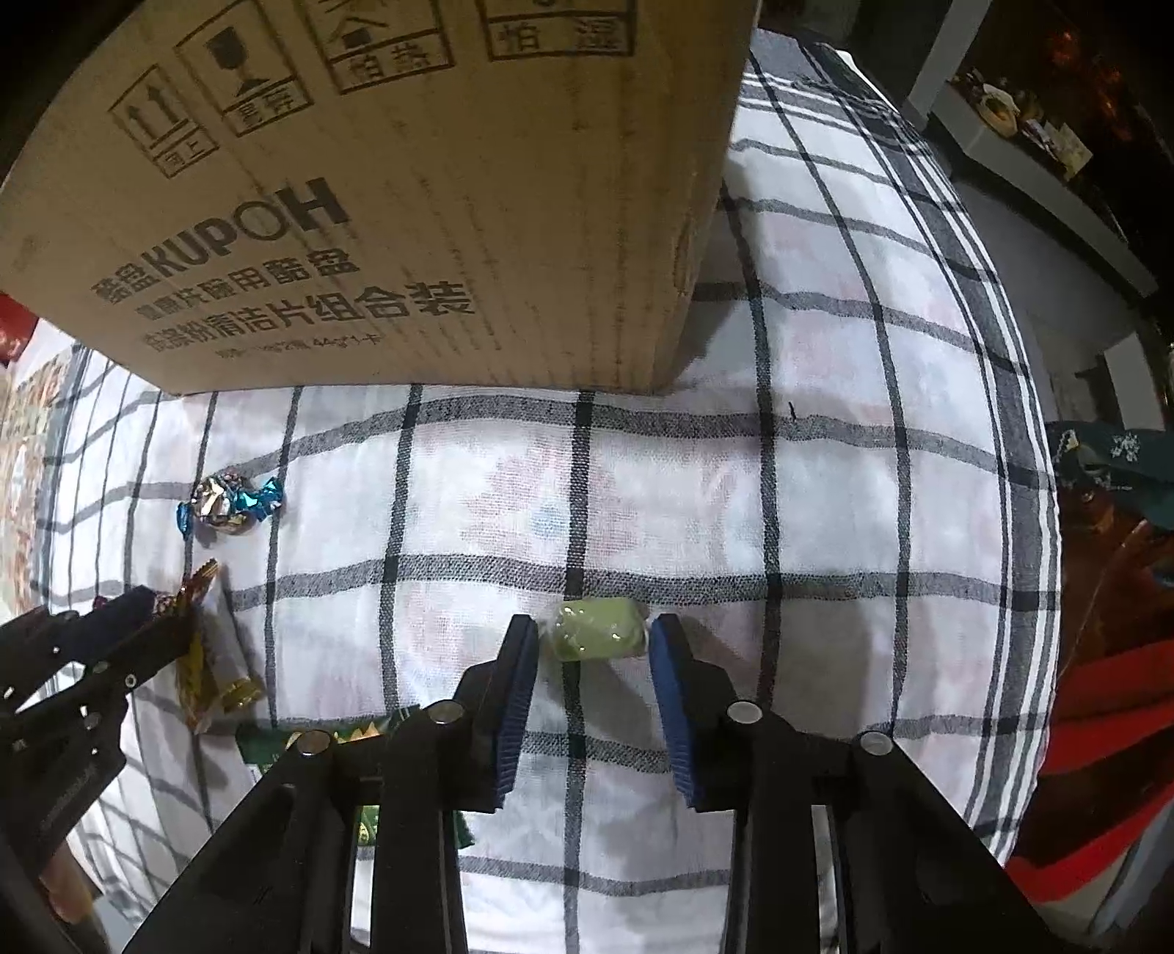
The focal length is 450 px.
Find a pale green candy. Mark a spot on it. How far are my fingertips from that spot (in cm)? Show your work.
Where the fingertips would meet: at (597, 630), depth: about 12.9 cm
Pale green candy: at (596, 627), depth: about 12.4 cm
Forward = object depth - fingertip depth = 12.4 - 12.9 = -0.5 cm
Right of the fingertips: about 0.0 cm
Down from the fingertips: about -0.2 cm
Straight-line distance = sqrt(forward^2 + right^2 + down^2) = sqrt((-0.5)^2 + 0.0^2 + (-0.2)^2) = 0.5 cm
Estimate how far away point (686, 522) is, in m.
0.13
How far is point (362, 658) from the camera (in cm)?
13.0
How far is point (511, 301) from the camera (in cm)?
8.9
